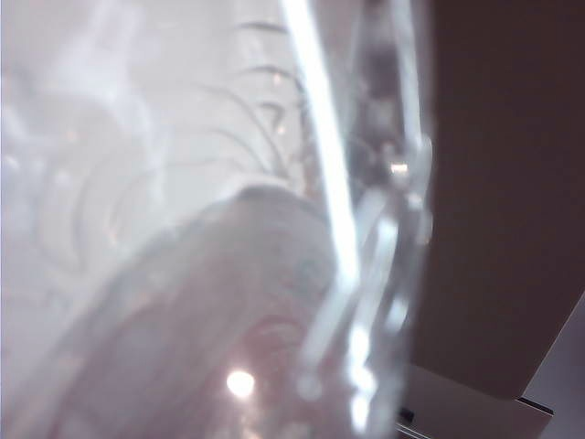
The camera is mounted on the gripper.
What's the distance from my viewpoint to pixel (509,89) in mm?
448

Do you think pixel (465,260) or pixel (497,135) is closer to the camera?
pixel (497,135)

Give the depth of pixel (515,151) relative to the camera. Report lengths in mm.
473

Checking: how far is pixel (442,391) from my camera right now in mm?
897

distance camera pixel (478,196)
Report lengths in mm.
520

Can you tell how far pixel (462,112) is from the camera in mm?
485

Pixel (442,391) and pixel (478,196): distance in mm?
557

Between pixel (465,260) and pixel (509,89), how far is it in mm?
231

